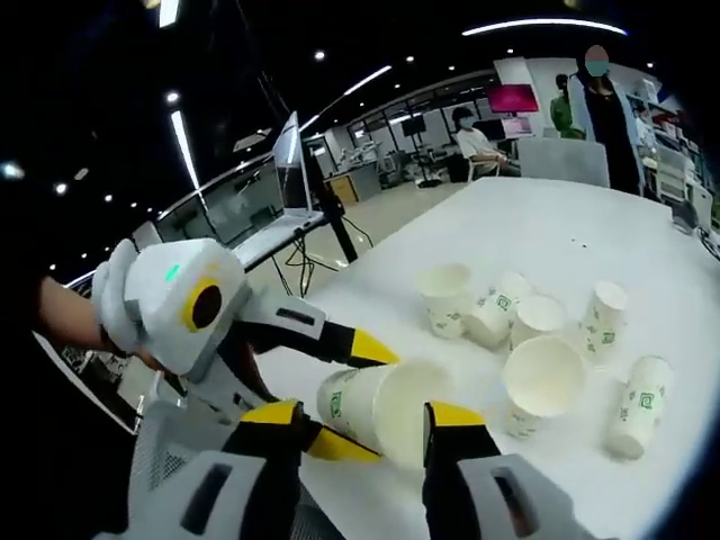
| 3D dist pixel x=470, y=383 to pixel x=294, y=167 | 21.4 inches |
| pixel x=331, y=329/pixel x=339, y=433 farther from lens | Pixel x=331, y=329 |
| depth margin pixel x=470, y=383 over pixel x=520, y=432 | 3.2 inches |
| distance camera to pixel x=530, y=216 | 19.5 inches |
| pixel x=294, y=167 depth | 19.1 inches |
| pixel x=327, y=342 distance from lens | 6.5 inches |
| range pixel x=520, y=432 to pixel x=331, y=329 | 7.9 inches |
